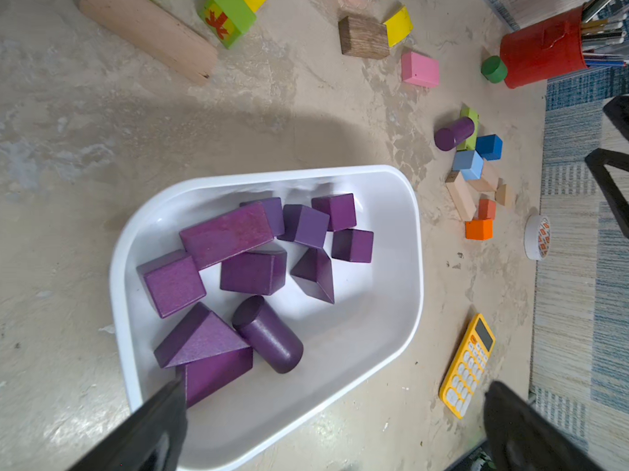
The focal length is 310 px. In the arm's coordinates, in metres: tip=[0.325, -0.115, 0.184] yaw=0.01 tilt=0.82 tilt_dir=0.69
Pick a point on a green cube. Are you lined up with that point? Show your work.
Green cube: pixel (228, 15)
Where the gripper would land if lowered vertically: (198, 302)
Offset right in the picture ≈ 0.016 m
Offset up in the picture ≈ 0.185 m
Picture right, in the arm's axes = (cos(yaw), sin(yaw)) = (cos(0.01), sin(0.01)) = (1.000, 0.010)
Picture up, in the arm's axes = (-sin(yaw), cos(yaw)) = (-0.010, 1.000)
Move = offset right × picture right + offset up × picture up = 0.016 × (1.000, 0.010) + 0.185 × (-0.010, 1.000) = (0.014, 0.185) m
Goal = tip + move = (0.325, -0.115) + (0.014, 0.185) = (0.339, 0.070) m
Length of the move = √(0.014² + 0.185²) = 0.186 m
Lined up (within 0.02 m)? 0.186 ≥ 0.02, so no
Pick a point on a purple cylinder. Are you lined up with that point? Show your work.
Purple cylinder: pixel (267, 335)
Where the gripper would land if lowered vertically: (198, 302)
Offset right in the picture ≈ 0.045 m
Offset up in the picture ≈ -0.027 m
Picture right, in the arm's axes = (cos(yaw), sin(yaw)) = (cos(0.01), sin(0.01)) = (1.000, 0.010)
Picture up, in the arm's axes = (-sin(yaw), cos(yaw)) = (-0.010, 1.000)
Move = offset right × picture right + offset up × picture up = 0.045 × (1.000, 0.010) + (-0.027) × (-0.010, 1.000) = (0.045, -0.027) m
Goal = tip + move = (0.325, -0.115) + (0.045, -0.027) = (0.370, -0.142) m
Length of the move = √(0.045² + (-0.027)²) = 0.052 m
Lined up (within 0.02 m)? 0.052 ≥ 0.02, so no
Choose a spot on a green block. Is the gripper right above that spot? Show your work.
Green block: pixel (467, 145)
Where the gripper would land if lowered vertically: (198, 302)
Offset right in the picture ≈ 0.361 m
Offset up in the picture ≈ 0.154 m
Picture right, in the arm's axes = (cos(yaw), sin(yaw)) = (cos(0.01), sin(0.01)) = (1.000, 0.010)
Picture up, in the arm's axes = (-sin(yaw), cos(yaw)) = (-0.010, 1.000)
Move = offset right × picture right + offset up × picture up = 0.361 × (1.000, 0.010) + 0.154 × (-0.010, 1.000) = (0.359, 0.158) m
Goal = tip + move = (0.325, -0.115) + (0.359, 0.158) = (0.684, 0.043) m
Length of the move = √(0.359² + 0.158²) = 0.392 m
Lined up (within 0.02 m)? 0.392 ≥ 0.02, so no
